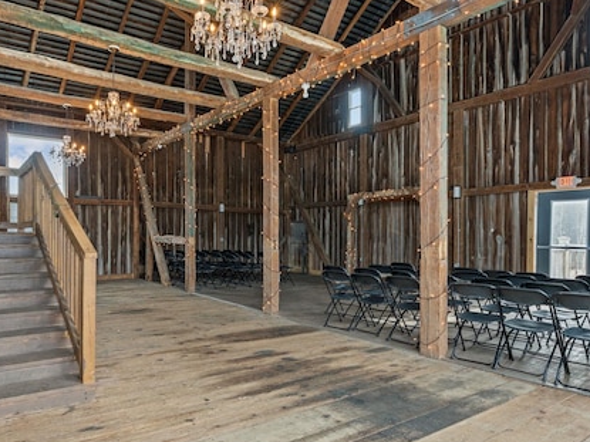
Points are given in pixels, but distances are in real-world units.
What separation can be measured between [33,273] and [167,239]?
577 cm

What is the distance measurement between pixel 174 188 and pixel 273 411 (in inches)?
407

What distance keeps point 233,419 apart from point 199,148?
11334mm

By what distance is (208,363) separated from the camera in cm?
391

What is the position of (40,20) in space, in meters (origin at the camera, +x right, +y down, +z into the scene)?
(-3.13, -2.47, 4.95)

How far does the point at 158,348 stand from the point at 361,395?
86.2 inches

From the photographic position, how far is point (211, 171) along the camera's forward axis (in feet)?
43.6

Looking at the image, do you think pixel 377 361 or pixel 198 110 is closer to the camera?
pixel 377 361

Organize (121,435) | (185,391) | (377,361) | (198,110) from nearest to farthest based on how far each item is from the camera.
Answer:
1. (121,435)
2. (185,391)
3. (377,361)
4. (198,110)

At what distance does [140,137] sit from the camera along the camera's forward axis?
11181 mm

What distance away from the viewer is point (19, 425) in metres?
2.45

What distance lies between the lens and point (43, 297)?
149 inches

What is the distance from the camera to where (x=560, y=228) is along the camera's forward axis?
8809 millimetres

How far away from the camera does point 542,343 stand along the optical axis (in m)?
5.37

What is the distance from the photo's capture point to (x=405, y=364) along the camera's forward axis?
4.19 m

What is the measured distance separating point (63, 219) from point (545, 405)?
4.02 m

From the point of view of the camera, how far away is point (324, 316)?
6.50m

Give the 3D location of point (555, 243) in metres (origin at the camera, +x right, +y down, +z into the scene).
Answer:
(4.84, 0.46, 8.86)

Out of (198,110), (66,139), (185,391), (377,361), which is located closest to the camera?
(185,391)

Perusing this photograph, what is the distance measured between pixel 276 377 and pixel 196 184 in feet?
33.0

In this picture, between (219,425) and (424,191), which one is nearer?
(219,425)

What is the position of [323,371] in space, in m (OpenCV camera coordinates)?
(0.24, 1.36, 3.84)
